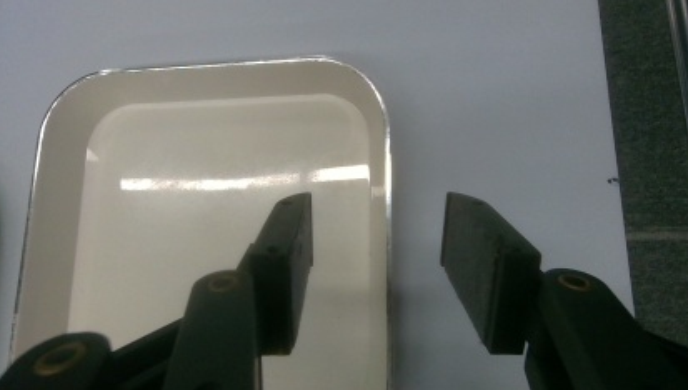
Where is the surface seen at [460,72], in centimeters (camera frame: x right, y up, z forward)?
(5.1, 5.4, 15.9)

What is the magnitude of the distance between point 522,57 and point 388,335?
0.130 m

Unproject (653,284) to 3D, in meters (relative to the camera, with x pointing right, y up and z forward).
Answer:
(0.560, -0.161, 0.646)

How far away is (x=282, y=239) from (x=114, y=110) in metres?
0.150

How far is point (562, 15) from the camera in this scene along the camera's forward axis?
0.155m

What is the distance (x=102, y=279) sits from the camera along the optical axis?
17.1 cm

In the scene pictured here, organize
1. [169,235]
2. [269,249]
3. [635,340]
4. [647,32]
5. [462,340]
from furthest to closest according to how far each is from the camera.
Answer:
[647,32]
[169,235]
[462,340]
[269,249]
[635,340]

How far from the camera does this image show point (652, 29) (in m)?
0.690

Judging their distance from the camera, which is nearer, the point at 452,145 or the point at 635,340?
the point at 635,340

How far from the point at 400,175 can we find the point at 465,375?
87 mm

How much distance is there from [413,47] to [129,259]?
0.540 ft

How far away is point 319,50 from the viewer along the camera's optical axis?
169 mm

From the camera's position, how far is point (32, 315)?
157 mm

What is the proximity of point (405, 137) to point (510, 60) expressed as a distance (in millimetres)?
56

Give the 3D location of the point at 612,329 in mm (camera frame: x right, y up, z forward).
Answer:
(42, -21, 56)

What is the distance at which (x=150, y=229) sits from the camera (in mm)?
170

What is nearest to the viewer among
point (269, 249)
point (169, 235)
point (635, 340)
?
point (635, 340)

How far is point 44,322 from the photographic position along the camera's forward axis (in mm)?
161

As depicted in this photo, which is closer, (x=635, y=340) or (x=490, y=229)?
(x=635, y=340)

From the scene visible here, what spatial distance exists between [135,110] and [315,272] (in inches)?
4.65

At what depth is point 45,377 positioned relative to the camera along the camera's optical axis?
5.0cm

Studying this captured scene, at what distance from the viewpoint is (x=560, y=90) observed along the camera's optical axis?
15.2 centimetres
